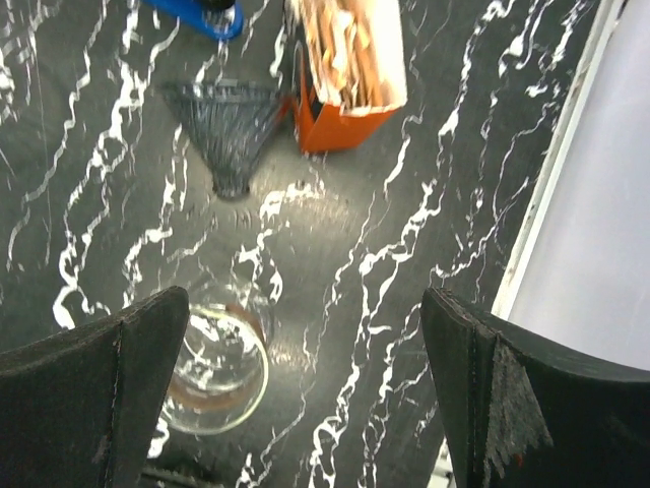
[INFO] forward distance from fingertips along the tool axis to the blue stapler: 11.6 inches
[INFO] left or right from the gripper to the blue stapler: left
[INFO] TCP approach distance the orange box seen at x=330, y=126: 6.5 inches
[INFO] the orange box lateral displacement from the fingertips: right by 0.6 inches
